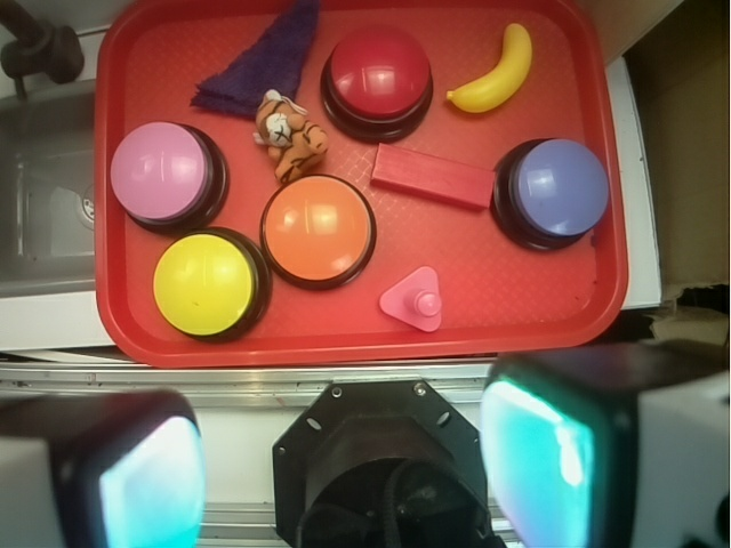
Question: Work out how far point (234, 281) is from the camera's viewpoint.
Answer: about 26.8 cm

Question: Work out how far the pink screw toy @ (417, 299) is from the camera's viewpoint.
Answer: about 27.9 cm

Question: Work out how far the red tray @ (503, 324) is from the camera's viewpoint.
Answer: about 29.7 cm

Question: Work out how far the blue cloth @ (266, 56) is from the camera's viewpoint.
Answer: about 28.9 cm

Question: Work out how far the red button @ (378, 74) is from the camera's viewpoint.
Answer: about 26.5 cm

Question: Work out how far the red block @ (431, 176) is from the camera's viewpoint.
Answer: about 28.6 cm

